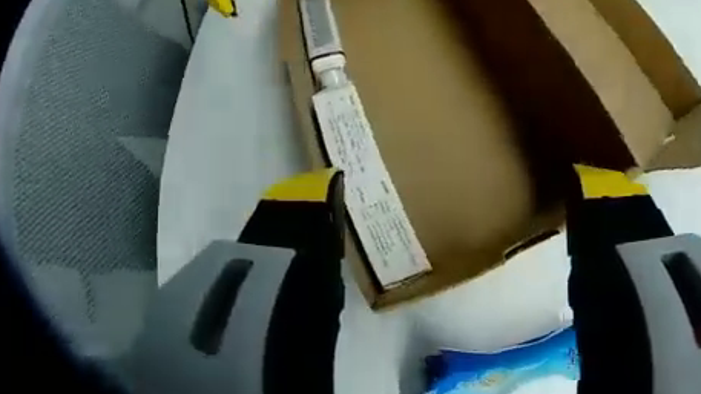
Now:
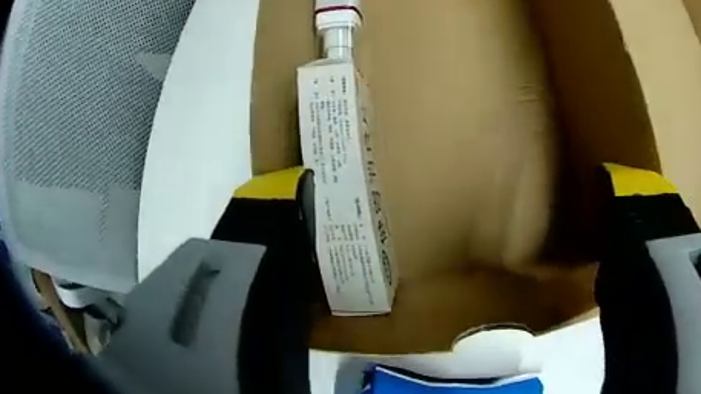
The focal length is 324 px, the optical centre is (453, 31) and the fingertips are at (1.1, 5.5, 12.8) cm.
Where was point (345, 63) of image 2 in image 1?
[348, 87]
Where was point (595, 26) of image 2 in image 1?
[532, 37]
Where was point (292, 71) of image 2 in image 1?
[305, 102]
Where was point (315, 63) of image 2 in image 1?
[324, 91]
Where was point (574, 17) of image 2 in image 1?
[514, 33]
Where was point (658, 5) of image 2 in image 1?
[572, 11]
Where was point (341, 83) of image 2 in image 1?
[349, 100]
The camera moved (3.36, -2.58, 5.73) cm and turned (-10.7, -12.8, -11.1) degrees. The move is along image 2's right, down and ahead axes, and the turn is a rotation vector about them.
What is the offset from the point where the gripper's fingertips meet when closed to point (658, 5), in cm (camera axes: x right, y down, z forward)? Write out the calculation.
Match in image 1: (572, 11)
Lens distortion: too large to triangulate
Depth ≈ 17.4 cm
Right of the camera ≈ 12.9 cm
Down from the camera ≈ -1.6 cm
Offset = (right, down, depth) − fingertips = (12.9, -1.6, 17.4) − (1.1, 5.5, 12.8) = (11.8, -7.1, 4.6) cm
Between the fingers? no
